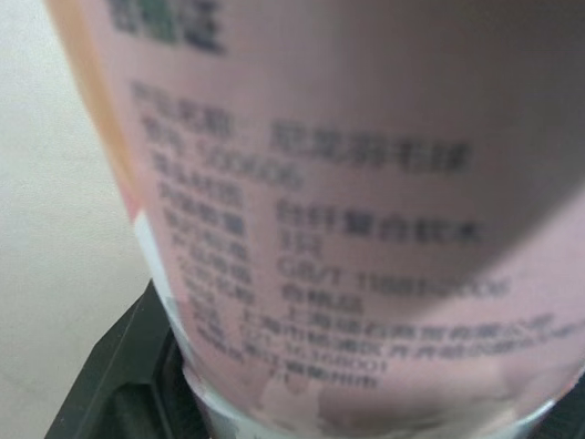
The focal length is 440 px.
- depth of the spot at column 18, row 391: 4.3 inches
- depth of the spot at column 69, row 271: 4.6 inches
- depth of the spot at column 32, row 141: 4.9 inches
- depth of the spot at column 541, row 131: 1.4 inches
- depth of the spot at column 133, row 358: 2.4 inches
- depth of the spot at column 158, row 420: 2.4 inches
